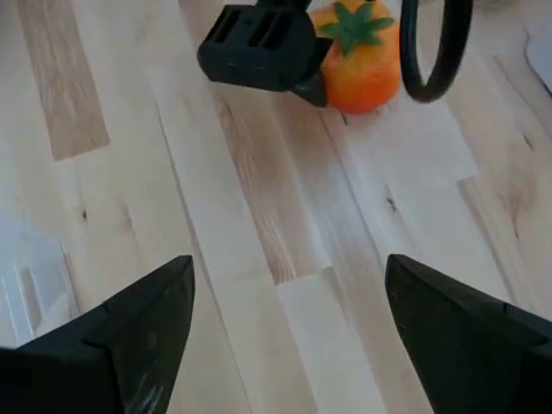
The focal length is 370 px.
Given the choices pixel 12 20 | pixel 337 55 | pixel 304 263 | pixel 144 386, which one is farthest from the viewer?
pixel 12 20

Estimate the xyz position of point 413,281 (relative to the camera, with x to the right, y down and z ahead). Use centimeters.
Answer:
(3.3, 1.8, 9.2)

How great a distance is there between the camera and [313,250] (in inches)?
10.93

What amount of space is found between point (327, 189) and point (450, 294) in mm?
209

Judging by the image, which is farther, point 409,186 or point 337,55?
point 409,186

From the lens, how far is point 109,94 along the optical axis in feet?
0.980

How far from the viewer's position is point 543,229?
28.5 cm

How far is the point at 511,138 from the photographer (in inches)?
11.75

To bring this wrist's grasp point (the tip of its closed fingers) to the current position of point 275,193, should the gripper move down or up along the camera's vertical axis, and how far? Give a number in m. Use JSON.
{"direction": "up", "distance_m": 0.029}

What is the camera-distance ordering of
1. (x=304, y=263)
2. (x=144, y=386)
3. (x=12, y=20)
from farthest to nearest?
(x=12, y=20) → (x=304, y=263) → (x=144, y=386)

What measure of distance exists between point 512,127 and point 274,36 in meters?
0.226

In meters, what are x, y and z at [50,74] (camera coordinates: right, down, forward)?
(-0.189, -0.111, 0.301)

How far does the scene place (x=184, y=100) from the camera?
299 mm

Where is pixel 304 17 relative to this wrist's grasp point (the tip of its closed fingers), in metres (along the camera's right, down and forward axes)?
(0.008, -0.107, 0.064)

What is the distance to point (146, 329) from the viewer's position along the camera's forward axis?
2.75 inches

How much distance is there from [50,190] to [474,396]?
0.996ft

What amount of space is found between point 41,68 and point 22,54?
23mm

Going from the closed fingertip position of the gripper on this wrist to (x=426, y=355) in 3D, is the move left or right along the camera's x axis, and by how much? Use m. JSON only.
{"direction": "right", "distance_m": 0.030}

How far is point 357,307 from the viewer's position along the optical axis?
27.0 centimetres

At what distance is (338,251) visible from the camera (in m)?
0.278

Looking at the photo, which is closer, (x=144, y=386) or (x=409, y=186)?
(x=144, y=386)

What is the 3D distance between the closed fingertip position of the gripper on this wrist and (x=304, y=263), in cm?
16.8

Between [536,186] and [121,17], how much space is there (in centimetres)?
36.1

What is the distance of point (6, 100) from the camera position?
29.6cm

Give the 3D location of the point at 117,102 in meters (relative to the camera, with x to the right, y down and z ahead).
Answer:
(-0.129, -0.085, 0.297)

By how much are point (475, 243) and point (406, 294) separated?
0.715 ft

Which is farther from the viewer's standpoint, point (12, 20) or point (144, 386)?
point (12, 20)
